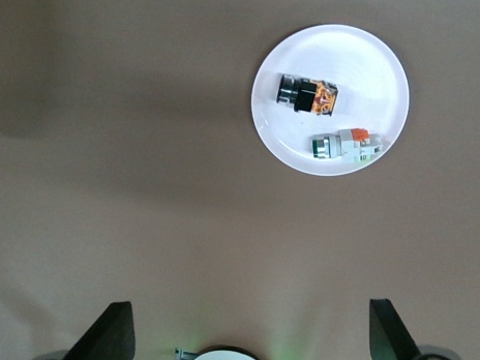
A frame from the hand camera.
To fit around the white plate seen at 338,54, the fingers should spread 18.5 centimeters.
